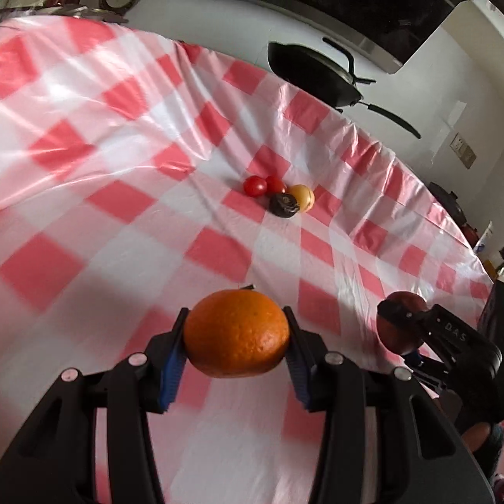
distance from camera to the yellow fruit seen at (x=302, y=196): 0.340 meters
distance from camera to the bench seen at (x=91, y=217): 0.180 meters
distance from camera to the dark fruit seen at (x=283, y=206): 0.318 meters
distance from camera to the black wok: 0.445 meters
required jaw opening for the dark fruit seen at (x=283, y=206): 0.044 meters
